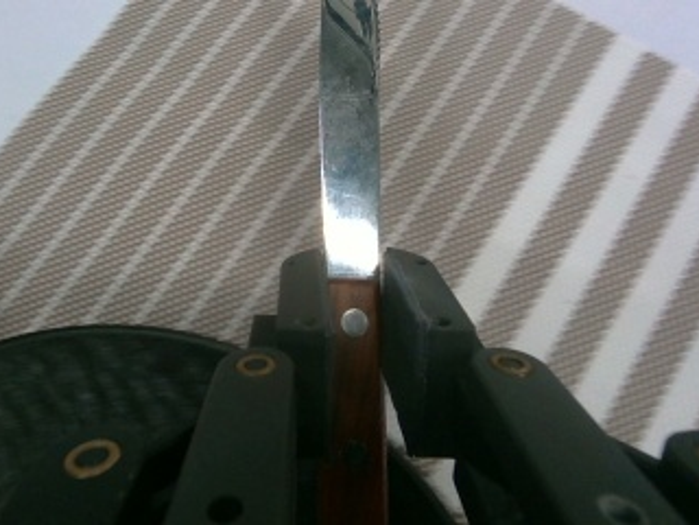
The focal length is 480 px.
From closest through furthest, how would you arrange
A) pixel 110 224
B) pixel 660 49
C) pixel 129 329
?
pixel 129 329 < pixel 110 224 < pixel 660 49

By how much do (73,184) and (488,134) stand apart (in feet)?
0.457

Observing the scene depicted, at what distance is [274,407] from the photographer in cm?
6.1

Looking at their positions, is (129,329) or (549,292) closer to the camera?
(129,329)

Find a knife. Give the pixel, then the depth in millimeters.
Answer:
[350,184], 96 millimeters

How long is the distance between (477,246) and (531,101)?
0.184 feet

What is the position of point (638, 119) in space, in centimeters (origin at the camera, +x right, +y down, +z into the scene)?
(9.8, -4.9, 16.9)

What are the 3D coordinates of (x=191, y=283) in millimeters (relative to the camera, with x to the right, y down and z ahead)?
(-50, 6, 145)

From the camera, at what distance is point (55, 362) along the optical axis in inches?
4.52

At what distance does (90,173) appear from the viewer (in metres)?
0.150

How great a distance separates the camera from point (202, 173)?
15.2 cm

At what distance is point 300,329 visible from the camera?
74 millimetres

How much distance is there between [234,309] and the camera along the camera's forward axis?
14.4cm

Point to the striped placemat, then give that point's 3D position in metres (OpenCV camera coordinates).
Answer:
(549, 178), at (0.065, -0.028, 0.161)

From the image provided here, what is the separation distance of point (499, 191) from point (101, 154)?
0.132 m

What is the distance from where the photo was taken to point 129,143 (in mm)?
153

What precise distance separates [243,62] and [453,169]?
0.081 m

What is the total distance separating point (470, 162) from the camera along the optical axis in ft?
0.527

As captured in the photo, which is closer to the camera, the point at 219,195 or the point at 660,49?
the point at 219,195
